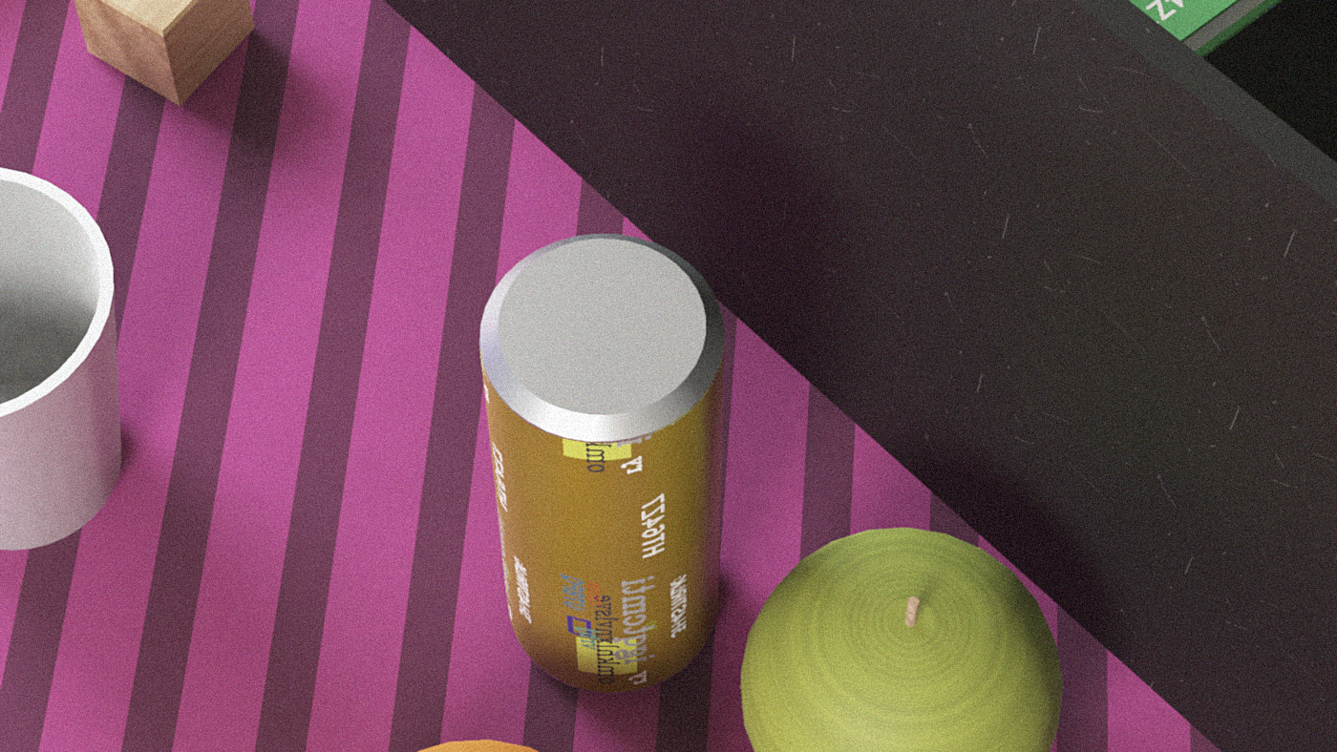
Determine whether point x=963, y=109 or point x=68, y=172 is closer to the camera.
point x=963, y=109
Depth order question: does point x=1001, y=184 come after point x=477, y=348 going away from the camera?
Nope
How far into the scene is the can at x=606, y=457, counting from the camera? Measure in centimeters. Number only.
64.5
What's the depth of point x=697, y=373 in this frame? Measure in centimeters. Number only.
64.5
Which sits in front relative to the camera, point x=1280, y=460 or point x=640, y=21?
point x=1280, y=460
